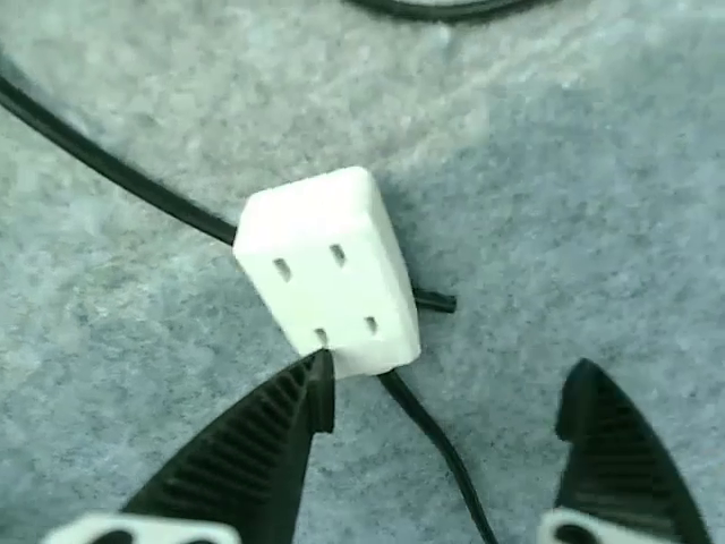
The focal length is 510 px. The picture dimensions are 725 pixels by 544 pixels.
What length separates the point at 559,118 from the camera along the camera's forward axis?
12.1cm

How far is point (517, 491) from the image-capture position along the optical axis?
17.7 cm

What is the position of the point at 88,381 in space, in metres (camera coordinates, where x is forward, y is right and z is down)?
(0.144, -0.080, 0.030)

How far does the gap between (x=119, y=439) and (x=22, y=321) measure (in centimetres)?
4.5

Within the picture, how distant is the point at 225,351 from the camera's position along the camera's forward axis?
14.3 centimetres

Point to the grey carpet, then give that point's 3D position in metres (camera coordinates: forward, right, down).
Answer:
[589,170], at (0.127, 0.053, -0.025)

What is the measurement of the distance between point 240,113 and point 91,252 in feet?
0.169

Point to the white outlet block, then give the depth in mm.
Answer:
[330,271], 112 mm

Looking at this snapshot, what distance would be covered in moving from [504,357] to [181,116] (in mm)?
107

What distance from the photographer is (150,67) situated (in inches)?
4.33

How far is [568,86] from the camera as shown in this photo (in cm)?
11.8

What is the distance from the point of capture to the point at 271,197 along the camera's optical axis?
116 mm

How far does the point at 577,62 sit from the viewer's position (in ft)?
0.379

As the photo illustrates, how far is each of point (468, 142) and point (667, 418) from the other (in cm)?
11.5

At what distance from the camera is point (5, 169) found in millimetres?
117

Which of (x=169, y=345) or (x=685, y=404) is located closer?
(x=169, y=345)

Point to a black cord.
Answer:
[103,164]

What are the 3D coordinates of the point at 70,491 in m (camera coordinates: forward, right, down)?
(0.161, -0.096, 0.069)

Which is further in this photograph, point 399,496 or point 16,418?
point 399,496

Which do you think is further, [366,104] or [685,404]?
[685,404]
